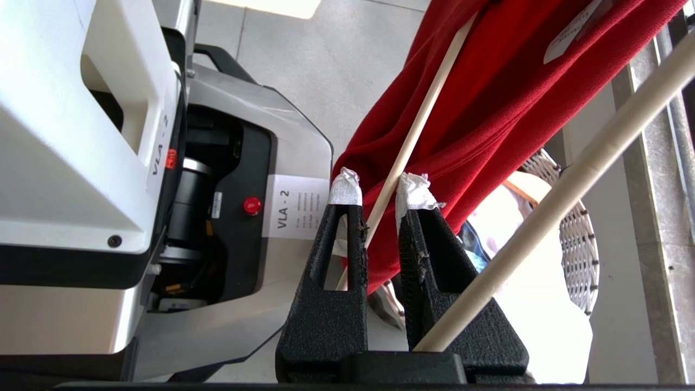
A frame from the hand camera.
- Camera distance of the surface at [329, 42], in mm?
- approx. 962 mm
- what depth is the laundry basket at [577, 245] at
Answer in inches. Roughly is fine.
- approx. 22 in
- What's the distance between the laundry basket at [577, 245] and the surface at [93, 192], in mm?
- approx. 631 mm
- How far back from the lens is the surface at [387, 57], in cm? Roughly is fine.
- approx. 98 cm
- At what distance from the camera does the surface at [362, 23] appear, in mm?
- approx. 997 mm
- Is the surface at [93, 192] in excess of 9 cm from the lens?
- yes
